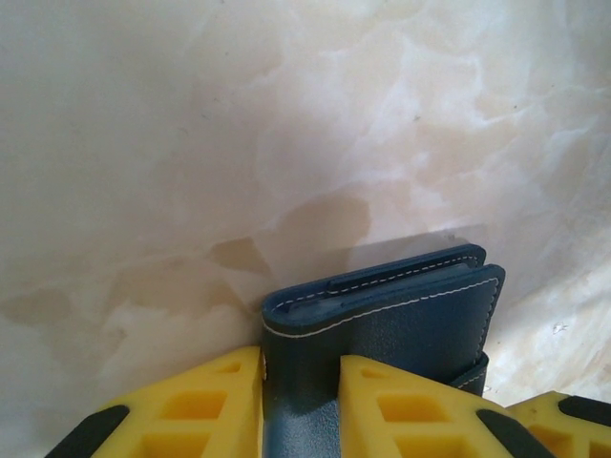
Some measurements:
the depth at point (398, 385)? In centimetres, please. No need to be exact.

7 centimetres.

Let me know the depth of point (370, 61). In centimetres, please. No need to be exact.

8 centimetres.

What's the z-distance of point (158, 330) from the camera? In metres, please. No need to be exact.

0.08 metres.

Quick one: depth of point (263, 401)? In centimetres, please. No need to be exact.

9 centimetres.

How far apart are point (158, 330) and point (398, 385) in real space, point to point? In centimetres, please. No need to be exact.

5 centimetres.

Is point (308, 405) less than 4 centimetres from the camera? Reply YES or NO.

NO.

